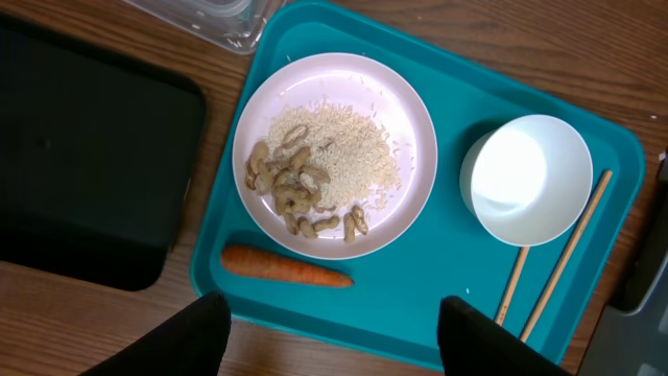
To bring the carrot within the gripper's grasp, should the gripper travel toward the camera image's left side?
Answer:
yes
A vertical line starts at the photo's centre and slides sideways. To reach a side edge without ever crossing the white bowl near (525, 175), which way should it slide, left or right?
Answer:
left
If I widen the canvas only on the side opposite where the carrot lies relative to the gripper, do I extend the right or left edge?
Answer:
right
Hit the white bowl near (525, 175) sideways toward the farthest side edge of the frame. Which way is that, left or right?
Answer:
left
